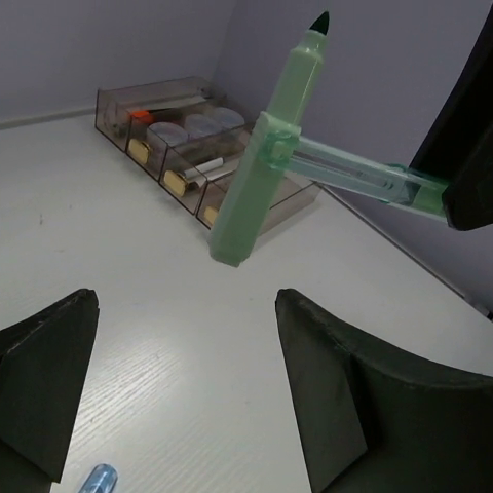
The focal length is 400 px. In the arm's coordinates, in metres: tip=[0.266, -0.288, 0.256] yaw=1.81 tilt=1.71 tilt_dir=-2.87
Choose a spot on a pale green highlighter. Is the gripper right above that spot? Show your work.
Pale green highlighter: pixel (276, 149)
Spot straight below the gripper: (185, 296)
Gap right in the picture ≈ 0.012 m
Gap up in the picture ≈ 0.007 m
Picture right, in the arm's axes = (cos(yaw), sin(yaw)) = (cos(1.81), sin(1.81)) = (-0.237, 0.972)
Picture up, in the arm's axes = (-sin(yaw), cos(yaw)) = (-0.972, -0.237)
Move = gap right * picture right + gap up * picture up = 0.012 * (-0.237, 0.972) + 0.007 * (-0.972, -0.237) = (-0.010, 0.010) m
Target = tip + move = (0.266, -0.288) + (-0.010, 0.010) = (0.256, -0.278) m
Distance to move = sqrt((-0.010)^2 + 0.010^2) = 0.014 m
Lined up (within 0.02 m)? 0.014 < 0.02, so yes
